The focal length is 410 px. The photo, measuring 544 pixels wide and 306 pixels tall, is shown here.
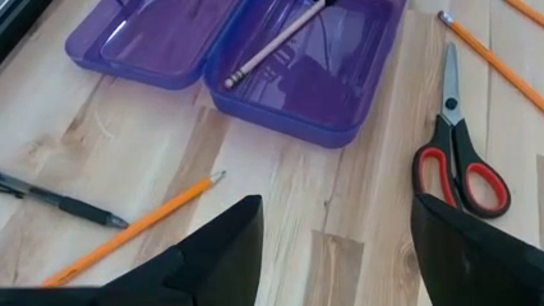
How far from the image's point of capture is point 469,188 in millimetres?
317

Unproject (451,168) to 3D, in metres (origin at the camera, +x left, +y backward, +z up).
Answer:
(-0.147, -0.329, -0.013)

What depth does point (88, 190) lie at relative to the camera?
1.094 ft

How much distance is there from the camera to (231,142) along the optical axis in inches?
13.83

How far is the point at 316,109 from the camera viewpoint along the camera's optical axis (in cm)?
36.4

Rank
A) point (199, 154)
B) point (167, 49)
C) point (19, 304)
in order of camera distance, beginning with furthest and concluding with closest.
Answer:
point (167, 49), point (199, 154), point (19, 304)

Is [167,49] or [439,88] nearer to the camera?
[439,88]

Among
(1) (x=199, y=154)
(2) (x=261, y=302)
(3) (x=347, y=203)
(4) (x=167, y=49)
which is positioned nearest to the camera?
(2) (x=261, y=302)

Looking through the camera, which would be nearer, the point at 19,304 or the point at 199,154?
the point at 19,304

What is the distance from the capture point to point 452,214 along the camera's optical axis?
89mm

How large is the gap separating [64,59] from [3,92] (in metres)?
0.06

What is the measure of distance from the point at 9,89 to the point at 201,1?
0.20 m

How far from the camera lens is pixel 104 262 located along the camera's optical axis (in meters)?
0.31

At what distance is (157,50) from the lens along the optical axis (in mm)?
401

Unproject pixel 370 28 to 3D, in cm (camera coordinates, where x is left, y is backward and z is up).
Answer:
(-10.1, -40.9, 12.6)

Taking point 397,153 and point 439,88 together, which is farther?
point 439,88

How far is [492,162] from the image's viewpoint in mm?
335

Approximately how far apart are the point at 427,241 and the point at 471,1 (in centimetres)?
42.5

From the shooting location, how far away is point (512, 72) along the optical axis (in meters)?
0.38

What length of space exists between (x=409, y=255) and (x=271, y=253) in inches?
4.02

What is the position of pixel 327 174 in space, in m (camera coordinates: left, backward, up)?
(-0.046, -0.335, -0.017)

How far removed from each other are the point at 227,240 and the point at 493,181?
0.30m

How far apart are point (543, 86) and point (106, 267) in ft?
1.34
